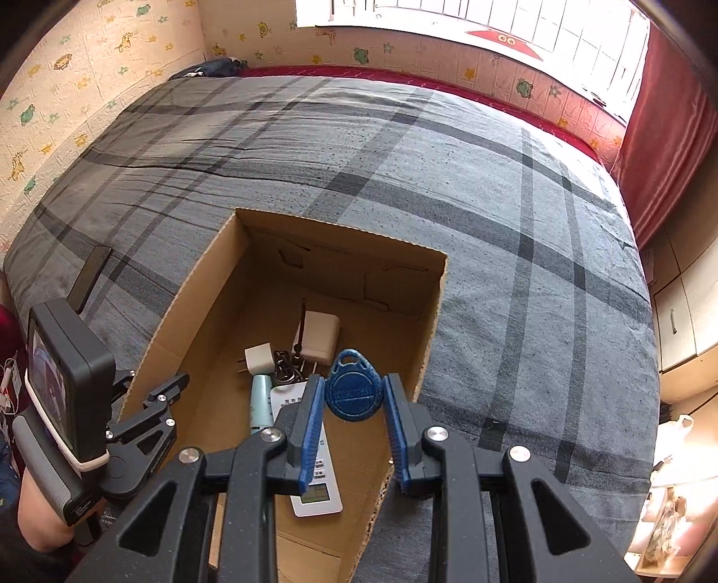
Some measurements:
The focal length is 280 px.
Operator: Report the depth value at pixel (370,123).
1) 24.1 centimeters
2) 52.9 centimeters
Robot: 2
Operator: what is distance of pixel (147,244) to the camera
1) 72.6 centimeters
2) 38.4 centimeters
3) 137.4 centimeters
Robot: 2
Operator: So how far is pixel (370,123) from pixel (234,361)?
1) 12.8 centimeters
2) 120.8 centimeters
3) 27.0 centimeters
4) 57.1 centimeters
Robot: 4
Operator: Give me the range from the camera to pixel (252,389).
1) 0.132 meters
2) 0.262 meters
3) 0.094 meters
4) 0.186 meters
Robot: 2
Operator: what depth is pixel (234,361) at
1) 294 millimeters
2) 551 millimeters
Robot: 1
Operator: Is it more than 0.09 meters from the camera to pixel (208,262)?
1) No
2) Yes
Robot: 2
